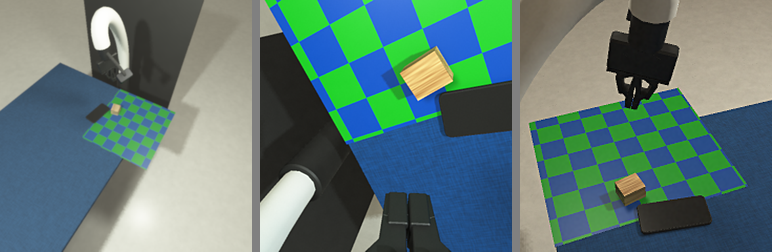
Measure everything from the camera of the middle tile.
- So how far is the block near (427, 73) from the surface at (363, 81)?
Options: 53 mm | 103 mm
- 103 mm
- Is the block near (427, 73) in front of the surface at (497, 202), as seen from the camera?
Options: Yes | No
- Yes
- Figure out whether the surface at (498, 4) or the phone near (497, 107) is nearer the camera.
Options: the surface at (498, 4) | the phone near (497, 107)
- the surface at (498, 4)
- Can you tell how far the surface at (363, 81) is from the camera?
Options: 737 mm | 372 mm
- 372 mm
- Distance of the surface at (483, 132) from the lens?
Options: 748 mm | 355 mm
- 355 mm
- Let me check the distance from the surface at (498, 4) to the phone near (497, 107).
Options: 56 mm | 122 mm | 26 mm
- 122 mm
